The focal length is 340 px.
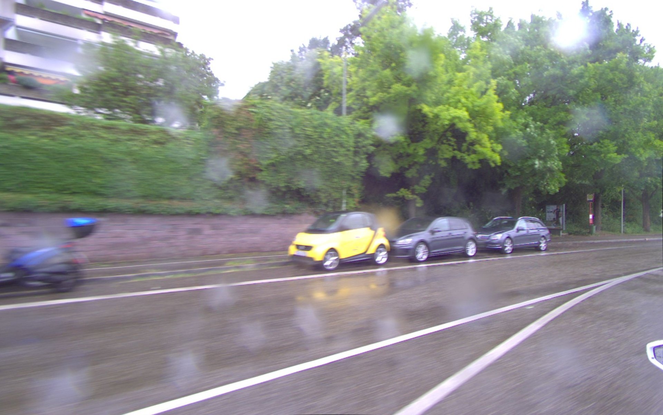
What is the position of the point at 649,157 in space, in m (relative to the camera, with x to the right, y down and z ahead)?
(18.03, -2.87, 19.44)

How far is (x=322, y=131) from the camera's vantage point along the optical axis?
1233 cm

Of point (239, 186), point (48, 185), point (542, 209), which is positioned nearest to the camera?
point (48, 185)

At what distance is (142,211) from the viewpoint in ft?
31.7

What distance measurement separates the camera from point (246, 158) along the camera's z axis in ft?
36.1

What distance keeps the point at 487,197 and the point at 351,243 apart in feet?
63.1

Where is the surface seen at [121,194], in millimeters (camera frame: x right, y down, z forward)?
(-5808, -396, 9296)

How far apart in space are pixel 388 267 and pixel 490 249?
22.2 feet

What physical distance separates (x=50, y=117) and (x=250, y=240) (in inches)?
244

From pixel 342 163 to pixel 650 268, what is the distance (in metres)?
9.86

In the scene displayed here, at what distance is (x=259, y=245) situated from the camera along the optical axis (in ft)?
39.5

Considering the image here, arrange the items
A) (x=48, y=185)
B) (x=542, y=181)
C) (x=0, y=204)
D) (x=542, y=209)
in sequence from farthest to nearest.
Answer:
(x=542, y=209)
(x=542, y=181)
(x=48, y=185)
(x=0, y=204)

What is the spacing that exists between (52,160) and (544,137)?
62.6 feet

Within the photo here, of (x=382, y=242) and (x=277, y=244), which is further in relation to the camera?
(x=277, y=244)

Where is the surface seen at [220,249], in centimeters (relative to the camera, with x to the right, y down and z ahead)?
(-373, 126, 1117)

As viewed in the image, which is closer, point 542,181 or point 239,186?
point 239,186

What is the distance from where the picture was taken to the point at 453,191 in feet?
83.0

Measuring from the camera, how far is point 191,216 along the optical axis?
413 inches

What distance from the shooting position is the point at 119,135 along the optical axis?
29.8 feet

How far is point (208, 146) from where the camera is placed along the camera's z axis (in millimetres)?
10686

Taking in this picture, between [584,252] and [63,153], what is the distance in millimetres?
17076

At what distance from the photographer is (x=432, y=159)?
2240cm

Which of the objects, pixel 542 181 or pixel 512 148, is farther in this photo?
pixel 512 148
